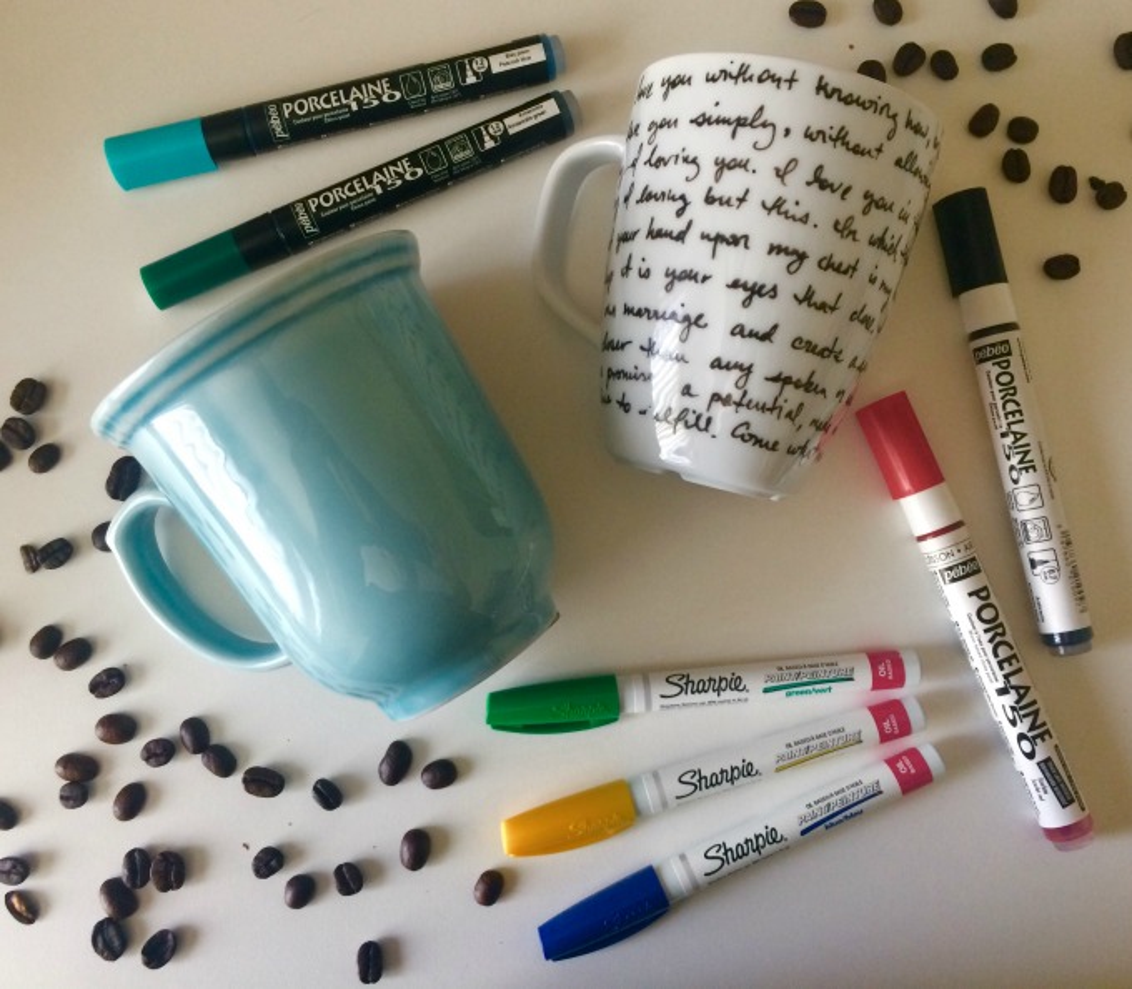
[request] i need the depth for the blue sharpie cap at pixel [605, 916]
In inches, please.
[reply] About 16.2 in from the camera.
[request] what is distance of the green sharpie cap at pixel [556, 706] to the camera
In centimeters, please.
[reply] The green sharpie cap at pixel [556, 706] sits about 41.1 cm away.
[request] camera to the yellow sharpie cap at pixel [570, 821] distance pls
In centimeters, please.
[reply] The camera is 41.3 cm from the yellow sharpie cap at pixel [570, 821].
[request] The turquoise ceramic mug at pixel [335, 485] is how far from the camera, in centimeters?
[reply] That's 33.7 cm.
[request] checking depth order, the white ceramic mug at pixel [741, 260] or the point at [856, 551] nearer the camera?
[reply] It looks like the white ceramic mug at pixel [741, 260] is nearer.
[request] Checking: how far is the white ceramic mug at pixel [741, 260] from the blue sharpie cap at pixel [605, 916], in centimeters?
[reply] Close to 20.1 cm.
